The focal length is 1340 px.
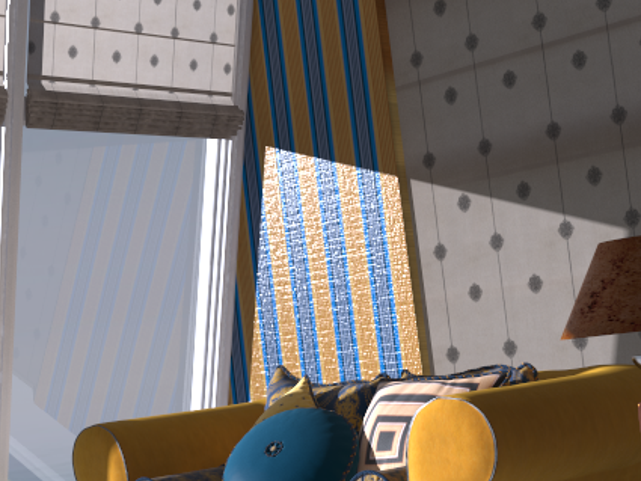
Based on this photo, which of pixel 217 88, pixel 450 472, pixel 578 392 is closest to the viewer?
pixel 450 472

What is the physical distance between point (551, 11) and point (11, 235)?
255 centimetres

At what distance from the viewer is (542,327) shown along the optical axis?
587cm

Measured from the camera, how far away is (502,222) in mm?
6001

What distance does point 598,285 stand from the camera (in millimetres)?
3128

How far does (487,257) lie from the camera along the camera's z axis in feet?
19.9

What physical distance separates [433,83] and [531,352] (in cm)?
132

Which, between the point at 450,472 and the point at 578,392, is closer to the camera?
the point at 450,472

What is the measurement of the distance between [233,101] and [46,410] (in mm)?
24143

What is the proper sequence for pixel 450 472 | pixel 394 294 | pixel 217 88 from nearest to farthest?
pixel 450 472
pixel 394 294
pixel 217 88

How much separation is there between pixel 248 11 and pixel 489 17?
1423 millimetres

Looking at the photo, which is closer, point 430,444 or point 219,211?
point 430,444

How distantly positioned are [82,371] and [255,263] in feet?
79.5

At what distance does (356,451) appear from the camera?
4138 millimetres

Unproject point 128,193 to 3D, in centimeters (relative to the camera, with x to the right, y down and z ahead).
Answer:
(-454, -111, 3155)

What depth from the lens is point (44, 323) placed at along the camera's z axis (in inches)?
1182

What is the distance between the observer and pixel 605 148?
5672 millimetres

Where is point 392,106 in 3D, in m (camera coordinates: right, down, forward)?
(0.34, -0.63, 6.40)

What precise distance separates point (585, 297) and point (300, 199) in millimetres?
3680

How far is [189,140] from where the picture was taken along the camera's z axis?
3260 centimetres

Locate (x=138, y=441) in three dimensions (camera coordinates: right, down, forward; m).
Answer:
(-0.63, 0.69, 4.55)

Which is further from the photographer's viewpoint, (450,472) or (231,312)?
(231,312)

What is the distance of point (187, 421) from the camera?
478 cm
